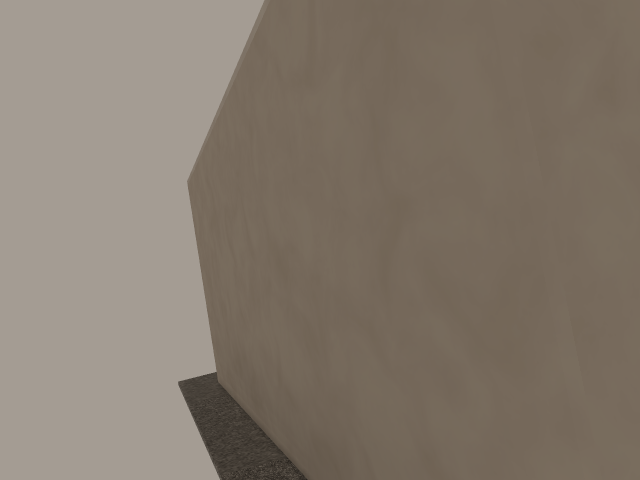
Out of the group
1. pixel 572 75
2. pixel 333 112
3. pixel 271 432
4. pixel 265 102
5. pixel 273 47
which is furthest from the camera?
pixel 271 432

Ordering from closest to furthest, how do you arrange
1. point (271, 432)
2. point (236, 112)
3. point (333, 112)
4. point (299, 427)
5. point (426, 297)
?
point (426, 297) → point (333, 112) → point (299, 427) → point (236, 112) → point (271, 432)

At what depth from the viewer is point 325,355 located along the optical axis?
2111 millimetres

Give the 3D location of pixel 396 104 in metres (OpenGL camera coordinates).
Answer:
(0.231, 0.409, -1.314)

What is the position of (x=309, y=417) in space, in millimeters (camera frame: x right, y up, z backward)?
(-59, -1003, -2459)

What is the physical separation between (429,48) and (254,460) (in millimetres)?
2893

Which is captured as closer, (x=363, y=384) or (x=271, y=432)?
(x=363, y=384)

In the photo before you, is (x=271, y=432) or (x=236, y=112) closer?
(x=236, y=112)

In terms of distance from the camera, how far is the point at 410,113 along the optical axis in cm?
125.8

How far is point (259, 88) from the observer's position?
8.148 feet

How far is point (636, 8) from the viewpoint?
116.2 cm

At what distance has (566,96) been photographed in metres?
1.01

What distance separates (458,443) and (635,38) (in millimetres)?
1204

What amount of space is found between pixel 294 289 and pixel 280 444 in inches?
55.74

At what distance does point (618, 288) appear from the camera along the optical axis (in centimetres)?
100.5

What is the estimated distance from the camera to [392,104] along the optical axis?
1.33 metres

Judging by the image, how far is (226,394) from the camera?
4927 millimetres

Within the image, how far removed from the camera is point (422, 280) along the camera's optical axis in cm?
131.4

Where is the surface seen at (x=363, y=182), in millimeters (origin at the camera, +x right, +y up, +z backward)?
(156, 206, -1556)

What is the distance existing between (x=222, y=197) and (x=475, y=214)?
3.03 meters

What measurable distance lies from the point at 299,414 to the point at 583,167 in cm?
215.3

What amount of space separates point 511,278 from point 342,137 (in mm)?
884

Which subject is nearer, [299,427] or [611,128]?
[611,128]
